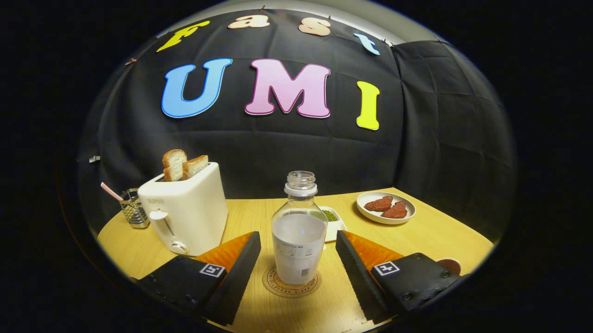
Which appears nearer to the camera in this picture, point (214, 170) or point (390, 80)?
point (214, 170)

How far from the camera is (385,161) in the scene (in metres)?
0.78

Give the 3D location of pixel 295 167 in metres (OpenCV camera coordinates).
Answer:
(-0.019, -0.025, 0.604)

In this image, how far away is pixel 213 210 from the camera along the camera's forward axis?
254mm

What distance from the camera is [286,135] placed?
22.00 inches

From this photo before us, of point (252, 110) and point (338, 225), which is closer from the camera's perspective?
point (338, 225)

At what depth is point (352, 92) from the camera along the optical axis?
60.8 centimetres

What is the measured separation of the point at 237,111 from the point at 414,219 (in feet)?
2.36

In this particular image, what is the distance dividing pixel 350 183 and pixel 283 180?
13.28 inches

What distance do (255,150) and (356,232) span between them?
1.478 ft

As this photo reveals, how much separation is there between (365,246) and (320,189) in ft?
1.87

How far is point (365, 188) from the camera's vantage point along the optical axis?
77.1 centimetres

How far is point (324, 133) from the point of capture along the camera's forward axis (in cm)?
61.1

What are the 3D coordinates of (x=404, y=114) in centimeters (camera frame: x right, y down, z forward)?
(69.2, -44.3, 77.1)

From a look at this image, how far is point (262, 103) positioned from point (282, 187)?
1.256 feet

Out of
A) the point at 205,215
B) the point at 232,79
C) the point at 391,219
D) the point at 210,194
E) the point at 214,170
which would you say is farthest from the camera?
the point at 232,79

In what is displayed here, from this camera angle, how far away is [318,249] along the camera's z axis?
138 mm

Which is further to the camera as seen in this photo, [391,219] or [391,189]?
[391,189]

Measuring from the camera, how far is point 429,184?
0.68 meters

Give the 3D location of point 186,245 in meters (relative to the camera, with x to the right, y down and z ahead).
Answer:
(-0.187, 0.138, 0.168)

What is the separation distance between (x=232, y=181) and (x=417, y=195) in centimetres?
103.7

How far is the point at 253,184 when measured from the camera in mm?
563

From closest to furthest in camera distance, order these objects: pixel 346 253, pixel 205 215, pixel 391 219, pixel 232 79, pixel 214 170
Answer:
pixel 346 253, pixel 205 215, pixel 214 170, pixel 391 219, pixel 232 79
